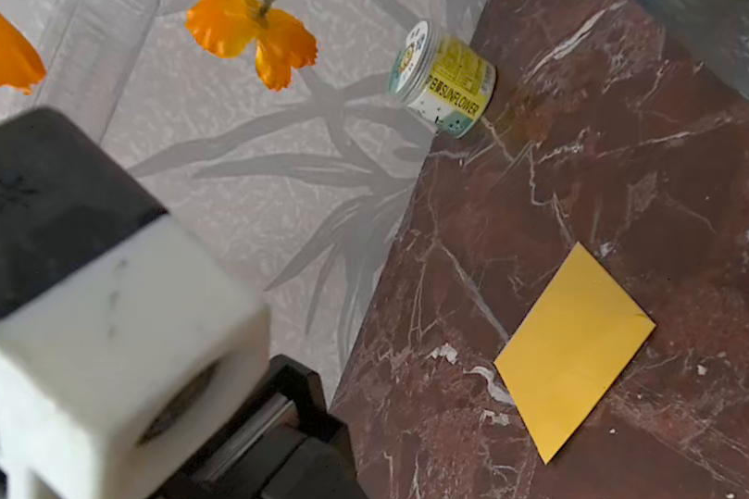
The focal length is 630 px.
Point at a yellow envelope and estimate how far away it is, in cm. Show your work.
Location: (583, 330)
Endpoints: (519, 412), (616, 284)
Apparent size = √((616 − 519)² + (412 − 284)²) = 161 px
Real size ≈ 10.8 cm
Depth = focal length × real size ÷ apparent size = 630 × 10.8 ÷ 161 = 42.3 cm
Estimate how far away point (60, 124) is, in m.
0.089
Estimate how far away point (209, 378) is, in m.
0.085
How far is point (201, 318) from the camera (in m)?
0.083
